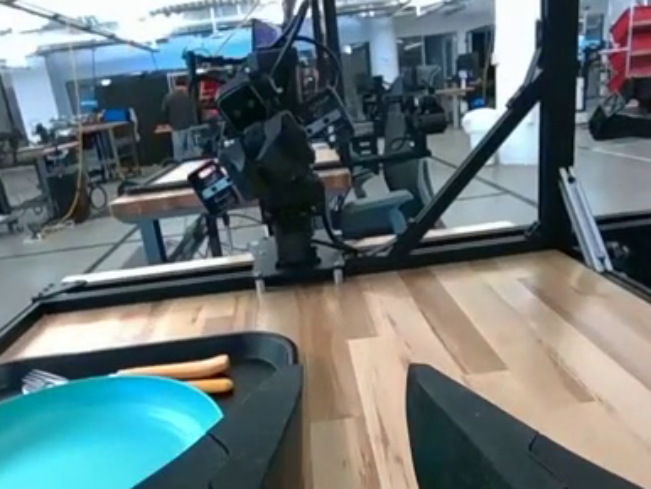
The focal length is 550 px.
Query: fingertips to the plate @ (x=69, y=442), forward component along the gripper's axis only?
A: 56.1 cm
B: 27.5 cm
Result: B
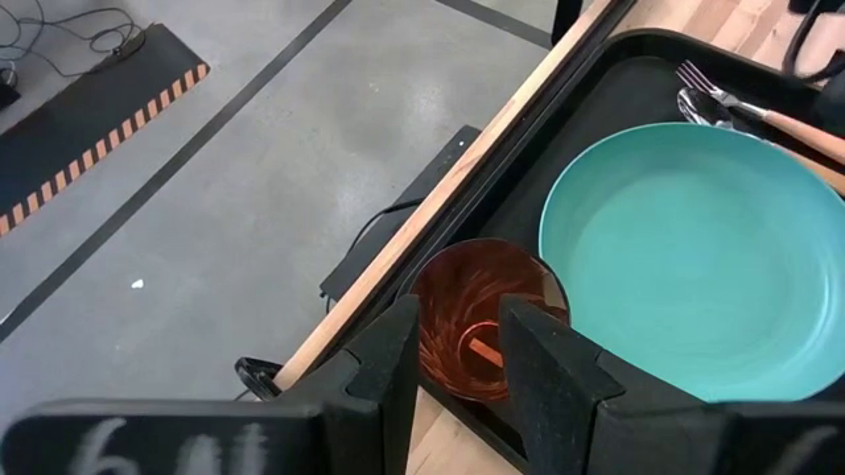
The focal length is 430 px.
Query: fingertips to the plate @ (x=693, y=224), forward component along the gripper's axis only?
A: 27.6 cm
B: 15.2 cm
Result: A
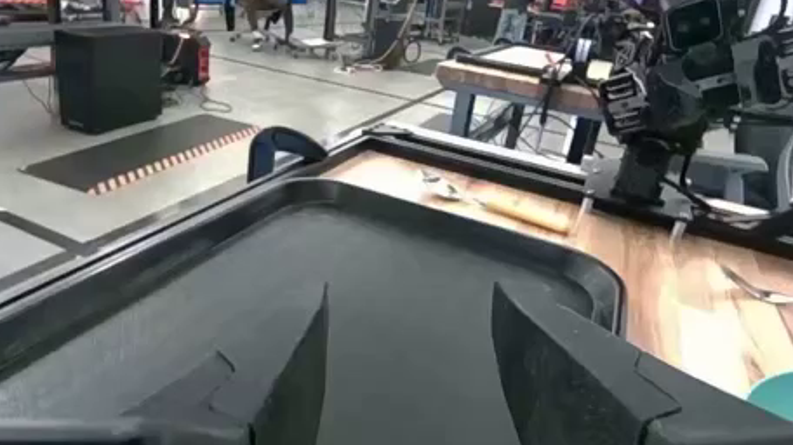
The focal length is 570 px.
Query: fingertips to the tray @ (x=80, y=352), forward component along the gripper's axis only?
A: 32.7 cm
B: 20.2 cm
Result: B
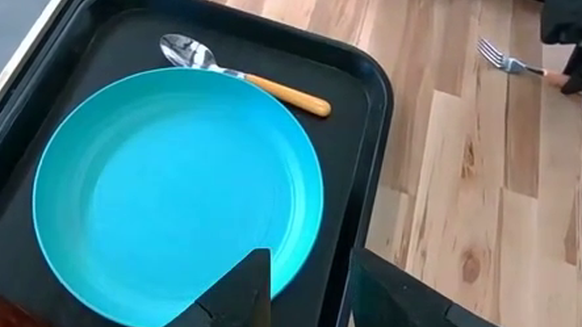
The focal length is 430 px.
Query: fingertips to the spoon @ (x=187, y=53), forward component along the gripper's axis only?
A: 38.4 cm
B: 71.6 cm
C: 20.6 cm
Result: A
